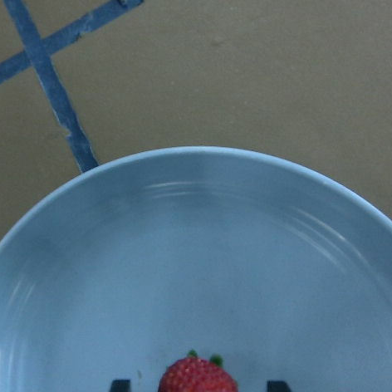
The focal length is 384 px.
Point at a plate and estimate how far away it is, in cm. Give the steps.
Location: (190, 259)
Endpoints: (187, 148), (187, 351)
Span in the image = 351 - 148 = 203 px
Physical span: about 8.5 cm
Distance from the camera = focal length * physical span / span in the image = 384 * 8.5 / 203 = 16.1 cm
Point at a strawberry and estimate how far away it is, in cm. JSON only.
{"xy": [196, 377], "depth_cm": 14.3}
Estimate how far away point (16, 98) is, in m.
0.191
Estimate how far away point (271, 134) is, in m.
0.168
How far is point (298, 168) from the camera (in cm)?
13.9
